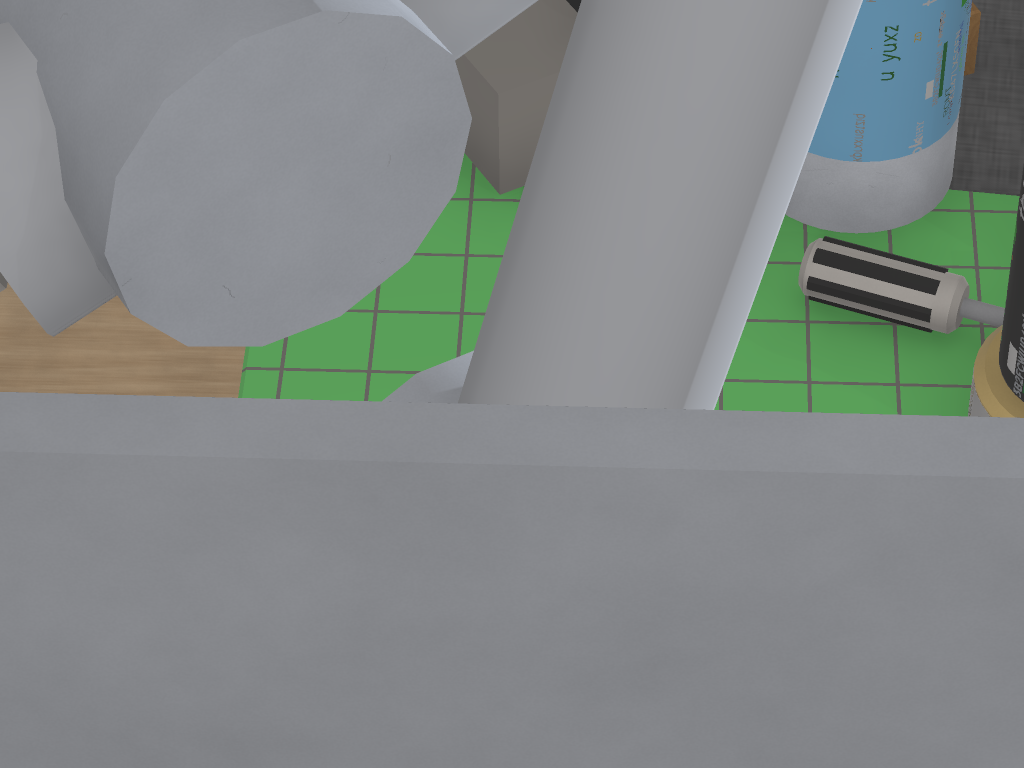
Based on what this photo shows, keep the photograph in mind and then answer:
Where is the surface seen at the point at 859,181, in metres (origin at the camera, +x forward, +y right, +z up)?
(1.388, 0.146, 0.085)

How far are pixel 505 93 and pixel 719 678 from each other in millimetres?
598

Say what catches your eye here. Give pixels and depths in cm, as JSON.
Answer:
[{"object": "screwdriver", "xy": [890, 287], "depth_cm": 135.4}]

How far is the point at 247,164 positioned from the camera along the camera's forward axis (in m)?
0.816

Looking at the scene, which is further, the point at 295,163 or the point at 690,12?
the point at 690,12

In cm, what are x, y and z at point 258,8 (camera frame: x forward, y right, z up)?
(79.8, -6.1, 9.1)

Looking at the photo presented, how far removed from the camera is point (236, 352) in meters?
2.493

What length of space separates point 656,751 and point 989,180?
634mm

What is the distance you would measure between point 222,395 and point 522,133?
1078 mm

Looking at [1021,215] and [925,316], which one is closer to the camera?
[1021,215]

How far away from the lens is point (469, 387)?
1.054 m

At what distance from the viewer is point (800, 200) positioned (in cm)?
140.6

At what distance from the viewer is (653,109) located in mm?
957

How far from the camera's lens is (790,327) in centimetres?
136.9

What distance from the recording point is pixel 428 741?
0.851 meters

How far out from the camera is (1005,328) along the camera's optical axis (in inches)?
50.35

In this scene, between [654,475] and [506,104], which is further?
[506,104]

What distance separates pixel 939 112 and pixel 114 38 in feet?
2.088
